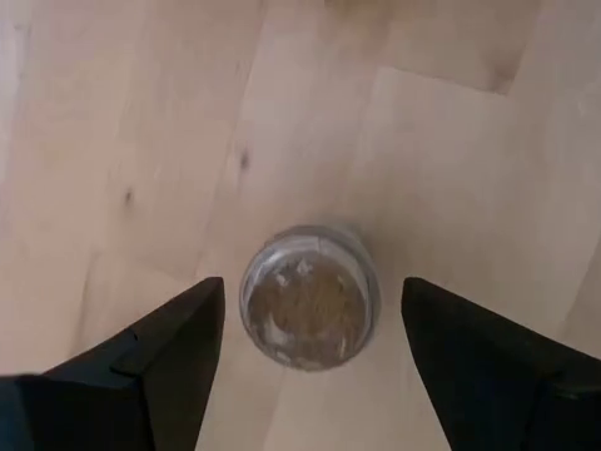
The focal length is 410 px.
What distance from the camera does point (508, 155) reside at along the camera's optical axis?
0.146 metres

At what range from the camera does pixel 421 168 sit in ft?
0.491

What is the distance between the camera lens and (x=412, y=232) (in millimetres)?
152

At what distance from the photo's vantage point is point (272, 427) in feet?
0.542

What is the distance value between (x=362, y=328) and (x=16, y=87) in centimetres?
16.8

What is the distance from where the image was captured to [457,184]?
14.9cm

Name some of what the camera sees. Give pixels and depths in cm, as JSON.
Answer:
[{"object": "small round tan-topped jar", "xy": [309, 297], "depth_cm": 11.3}]

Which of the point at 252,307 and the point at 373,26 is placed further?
the point at 373,26

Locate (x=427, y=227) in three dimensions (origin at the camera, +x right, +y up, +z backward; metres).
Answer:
(0.046, -0.001, -0.152)

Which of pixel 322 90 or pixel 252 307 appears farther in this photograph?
pixel 322 90

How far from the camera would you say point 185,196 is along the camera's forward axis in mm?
159

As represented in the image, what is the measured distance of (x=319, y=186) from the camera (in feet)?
0.505

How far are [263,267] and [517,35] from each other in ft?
0.386

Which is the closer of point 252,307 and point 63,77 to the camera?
point 252,307

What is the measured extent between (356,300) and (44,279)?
13.9 cm

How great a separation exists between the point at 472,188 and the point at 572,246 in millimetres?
40

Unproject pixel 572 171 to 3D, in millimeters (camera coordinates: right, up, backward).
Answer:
(94, 19, -145)

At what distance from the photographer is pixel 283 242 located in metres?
0.116
